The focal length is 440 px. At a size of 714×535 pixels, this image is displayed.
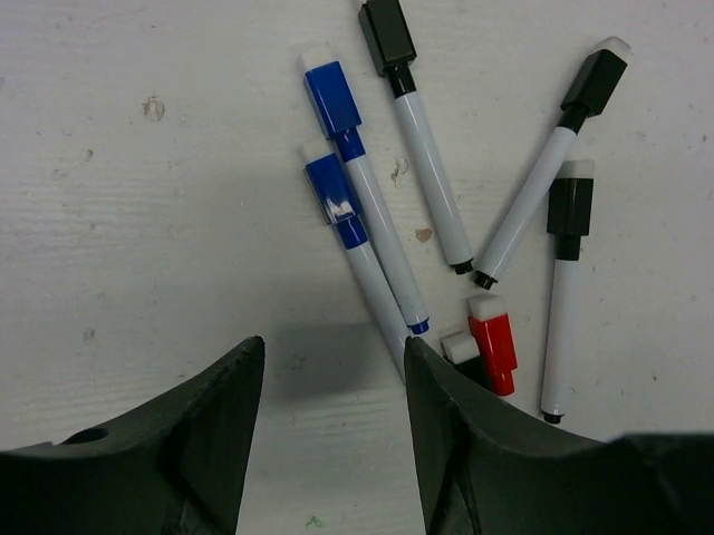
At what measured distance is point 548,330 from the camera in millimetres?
187

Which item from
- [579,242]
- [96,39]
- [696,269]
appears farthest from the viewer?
[696,269]

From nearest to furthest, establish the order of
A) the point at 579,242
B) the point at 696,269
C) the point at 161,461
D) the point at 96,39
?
the point at 161,461, the point at 96,39, the point at 579,242, the point at 696,269

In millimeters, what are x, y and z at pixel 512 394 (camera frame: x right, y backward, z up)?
(64, -187, -53)

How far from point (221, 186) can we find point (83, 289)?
0.06 m

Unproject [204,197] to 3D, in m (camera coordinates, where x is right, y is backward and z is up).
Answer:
(-0.057, -0.155, 0.026)

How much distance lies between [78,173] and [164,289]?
48 millimetres

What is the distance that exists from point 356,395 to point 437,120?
11.3 centimetres

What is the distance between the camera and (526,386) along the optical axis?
0.19 m

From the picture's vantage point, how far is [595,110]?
16.8cm

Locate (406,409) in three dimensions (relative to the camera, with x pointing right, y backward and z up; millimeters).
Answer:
(18, -179, -57)

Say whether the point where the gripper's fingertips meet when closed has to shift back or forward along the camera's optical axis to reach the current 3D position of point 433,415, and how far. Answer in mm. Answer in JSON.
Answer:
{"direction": "back", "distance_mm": 51}

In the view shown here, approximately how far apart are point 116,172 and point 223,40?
2.32 inches

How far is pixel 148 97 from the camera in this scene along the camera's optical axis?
148 mm

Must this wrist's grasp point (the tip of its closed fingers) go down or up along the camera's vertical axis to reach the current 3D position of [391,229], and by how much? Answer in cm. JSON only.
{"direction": "up", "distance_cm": 4.0}

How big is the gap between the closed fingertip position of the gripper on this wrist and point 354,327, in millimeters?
23

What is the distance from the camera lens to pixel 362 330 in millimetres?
172

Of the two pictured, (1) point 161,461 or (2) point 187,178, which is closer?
(1) point 161,461

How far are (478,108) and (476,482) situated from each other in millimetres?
146

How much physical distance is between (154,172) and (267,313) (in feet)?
0.21

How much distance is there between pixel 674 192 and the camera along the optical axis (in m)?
0.19

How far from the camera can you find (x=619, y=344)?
0.20m

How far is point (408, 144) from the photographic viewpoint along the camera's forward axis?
0.16 meters

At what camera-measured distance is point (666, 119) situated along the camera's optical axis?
18.8 centimetres

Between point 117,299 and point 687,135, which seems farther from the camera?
point 687,135

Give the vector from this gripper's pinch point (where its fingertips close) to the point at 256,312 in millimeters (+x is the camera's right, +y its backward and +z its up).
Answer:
(-32, -15, 9)

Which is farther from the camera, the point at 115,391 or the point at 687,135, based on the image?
the point at 687,135
